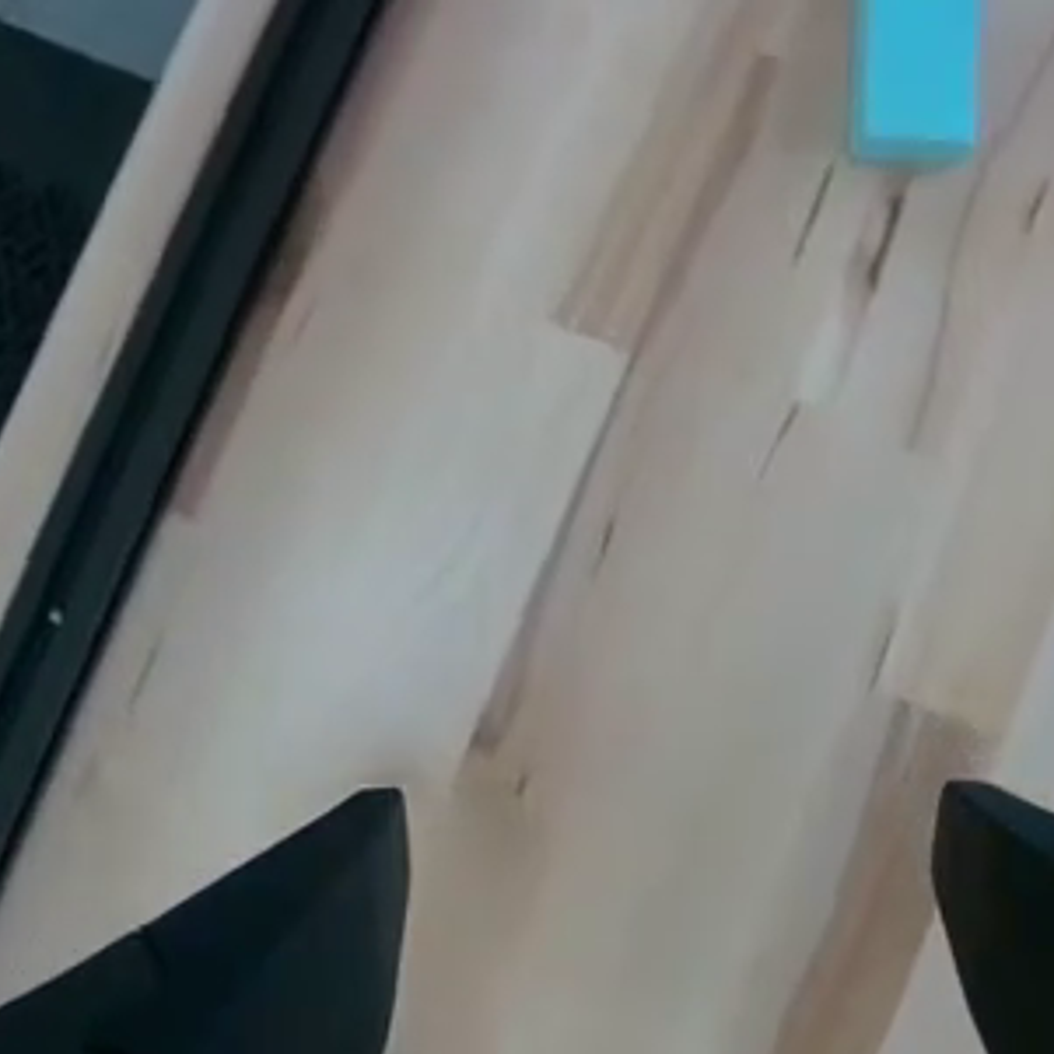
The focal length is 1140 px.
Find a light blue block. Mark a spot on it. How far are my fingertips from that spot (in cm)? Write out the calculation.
Where the fingertips would meet: pixel (670, 841), depth ≈ 11.0 cm
Light blue block: pixel (915, 117), depth ≈ 29.6 cm
Ahead = object depth − fingertip depth = 29.6 − 11.0 = 18.6 cm
Right of the fingertips ≈ 8.2 cm
Down from the fingertips ≈ -15.7 cm
Distance = √(ahead² + right² + down²) = √(18.6² + 8.2² + (-15.7)²) = 25.7 cm
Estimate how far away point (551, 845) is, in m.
0.298
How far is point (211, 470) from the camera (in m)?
0.297
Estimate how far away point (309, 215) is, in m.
0.301
